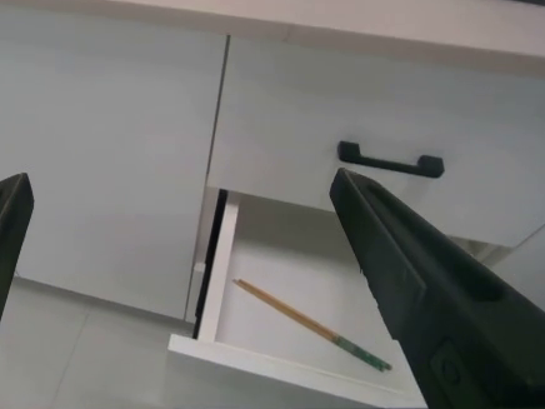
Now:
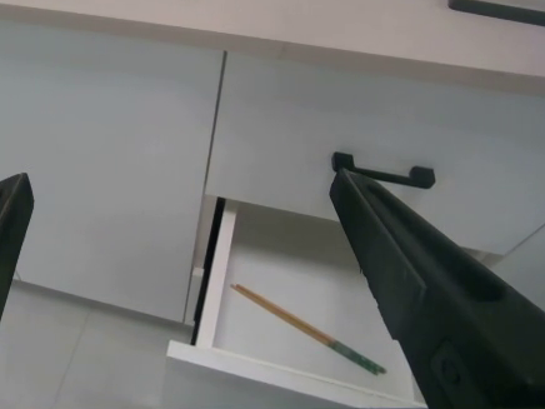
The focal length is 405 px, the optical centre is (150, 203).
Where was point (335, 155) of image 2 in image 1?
[341, 144]
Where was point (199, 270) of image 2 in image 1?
[200, 265]
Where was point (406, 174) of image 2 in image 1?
[414, 163]
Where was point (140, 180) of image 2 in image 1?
[141, 172]
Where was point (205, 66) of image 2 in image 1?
[208, 52]
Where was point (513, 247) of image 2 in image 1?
[522, 239]
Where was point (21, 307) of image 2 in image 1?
[19, 303]
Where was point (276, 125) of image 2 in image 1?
[281, 113]
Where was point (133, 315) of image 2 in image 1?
[133, 313]
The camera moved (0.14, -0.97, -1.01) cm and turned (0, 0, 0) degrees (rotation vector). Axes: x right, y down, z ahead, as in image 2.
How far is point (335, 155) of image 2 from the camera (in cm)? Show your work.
In image 1: (341, 144)
Lens distortion: small
Without the rotation = (341, 144) rotated by (0, 0, 0) degrees = (341, 144)
Shift in y = 144 - 155 = -11 px
Pixels from centre = 144 - 203 = -59 px
Depth = (focal length × move down - pixels from centre × move ahead) / shift = (405 × (-0.97) - (-59) × (-1.01)) / (-11) = (-392.85 - 59.59) / (-11) = -452.44 / (-11) = 41.1 cm
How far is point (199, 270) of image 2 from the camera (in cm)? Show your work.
In image 1: (200, 265)
Lens distortion: small
Without the rotation = (200, 265) rotated by (0, 0, 0) degrees = (200, 265)
Shift in y = 265 - 270 = -5 px, too small to triangulate
Depth ≈ 64.1 cm
